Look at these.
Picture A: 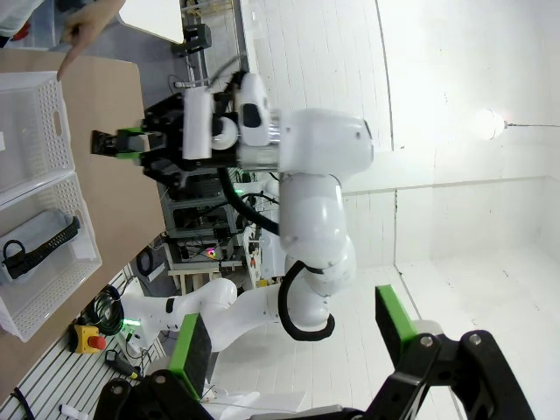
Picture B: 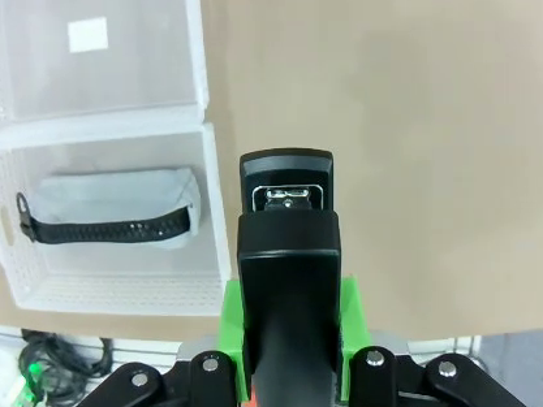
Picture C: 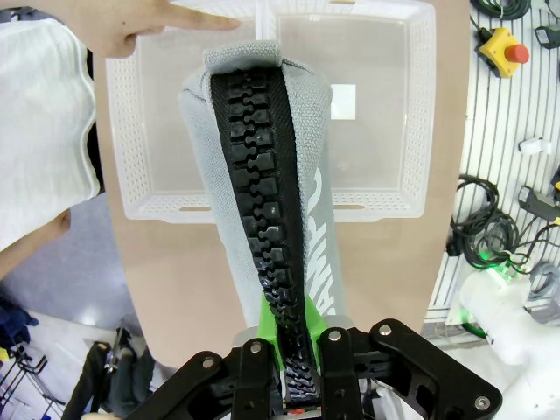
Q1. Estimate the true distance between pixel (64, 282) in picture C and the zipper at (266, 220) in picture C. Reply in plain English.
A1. Estimated: 1.80 metres.

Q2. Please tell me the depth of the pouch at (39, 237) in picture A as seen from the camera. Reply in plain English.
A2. Looks like 0.54 metres.

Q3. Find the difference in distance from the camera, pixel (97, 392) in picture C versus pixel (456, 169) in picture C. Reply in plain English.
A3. My estimate is 0.81 metres.

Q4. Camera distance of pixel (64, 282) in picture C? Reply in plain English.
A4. Somewhere near 1.44 metres.

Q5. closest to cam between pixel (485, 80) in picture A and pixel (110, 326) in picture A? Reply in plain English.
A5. Closer: pixel (110, 326) in picture A

